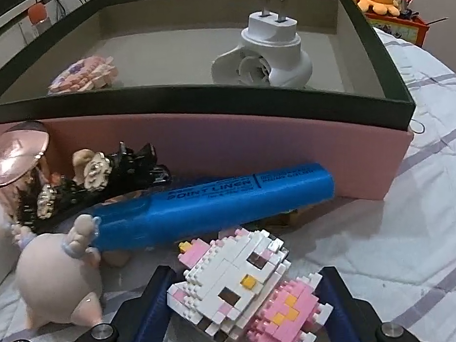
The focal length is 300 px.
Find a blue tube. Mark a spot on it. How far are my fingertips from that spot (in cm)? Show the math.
Where the fingertips would meet: pixel (246, 280), depth ≈ 12.9 cm
Blue tube: pixel (186, 212), depth ≈ 11.4 cm
Ahead = object depth - fingertip depth = 11.4 - 12.9 = -1.5 cm
Right of the fingertips ≈ -2.3 cm
Down from the fingertips ≈ -3.1 cm
Total distance = √(ahead² + right² + down²) = √((-1.5)² + (-2.3)² + (-3.1)²) = 4.1 cm
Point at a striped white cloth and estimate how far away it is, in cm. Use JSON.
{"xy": [451, 259], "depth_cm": 12.3}
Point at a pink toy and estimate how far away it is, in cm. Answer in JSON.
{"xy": [58, 276], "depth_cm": 9.9}
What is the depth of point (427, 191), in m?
0.150
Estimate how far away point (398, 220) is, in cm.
14.0
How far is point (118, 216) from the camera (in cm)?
11.3
